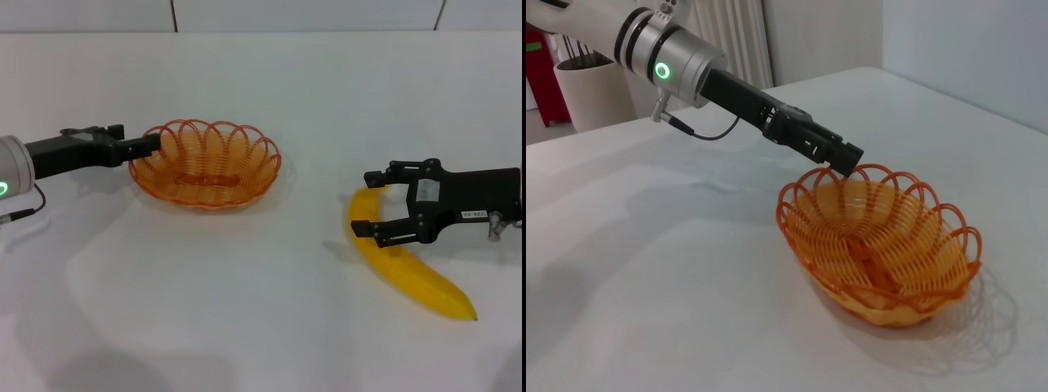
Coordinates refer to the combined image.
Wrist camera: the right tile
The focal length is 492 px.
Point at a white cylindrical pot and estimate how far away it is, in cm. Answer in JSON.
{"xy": [595, 93], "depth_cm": 195.6}
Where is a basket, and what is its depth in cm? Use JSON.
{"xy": [876, 246], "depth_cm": 40.7}
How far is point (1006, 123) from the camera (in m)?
0.602
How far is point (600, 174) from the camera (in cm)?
60.7
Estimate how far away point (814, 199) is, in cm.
42.9
